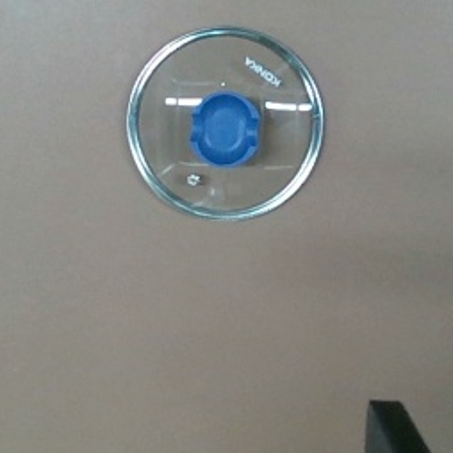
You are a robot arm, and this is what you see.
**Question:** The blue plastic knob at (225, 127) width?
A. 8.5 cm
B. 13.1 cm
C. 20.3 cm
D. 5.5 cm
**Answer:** D. 5.5 cm

